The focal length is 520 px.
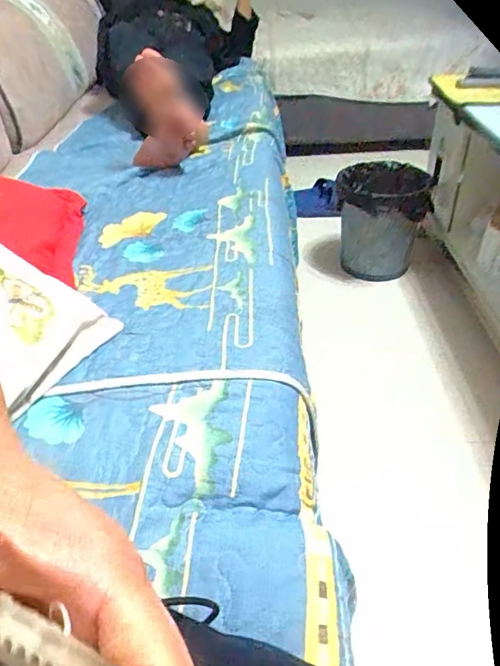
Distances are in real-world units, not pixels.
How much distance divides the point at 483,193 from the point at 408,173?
21.3 centimetres

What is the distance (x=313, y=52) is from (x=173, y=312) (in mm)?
1569

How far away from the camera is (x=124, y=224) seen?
2.840 feet

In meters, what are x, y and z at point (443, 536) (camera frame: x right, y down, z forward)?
(0.465, 0.487, 1.235)

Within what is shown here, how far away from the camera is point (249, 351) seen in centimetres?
60.0

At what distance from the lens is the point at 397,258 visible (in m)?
1.427

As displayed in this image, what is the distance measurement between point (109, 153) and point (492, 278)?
0.932 metres

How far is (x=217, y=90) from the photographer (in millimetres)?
1500

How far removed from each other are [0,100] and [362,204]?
0.913m

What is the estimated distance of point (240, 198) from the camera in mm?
913

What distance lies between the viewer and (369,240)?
1426 millimetres

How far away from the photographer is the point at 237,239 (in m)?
0.806

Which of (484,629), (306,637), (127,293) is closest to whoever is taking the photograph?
(306,637)

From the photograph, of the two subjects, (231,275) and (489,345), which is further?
(489,345)

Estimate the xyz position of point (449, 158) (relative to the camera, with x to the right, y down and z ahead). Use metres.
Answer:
(0.519, -0.454, 1.339)

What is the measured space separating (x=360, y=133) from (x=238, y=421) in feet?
5.968

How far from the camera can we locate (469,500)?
1212mm

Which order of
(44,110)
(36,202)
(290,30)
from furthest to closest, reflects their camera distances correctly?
(290,30)
(44,110)
(36,202)

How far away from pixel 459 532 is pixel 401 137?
1499 millimetres

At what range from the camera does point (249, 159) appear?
3.461 ft

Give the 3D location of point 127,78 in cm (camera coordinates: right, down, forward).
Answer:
(-40.6, -84.9, 171.6)

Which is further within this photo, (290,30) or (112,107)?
(290,30)

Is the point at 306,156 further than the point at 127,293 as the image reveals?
Yes
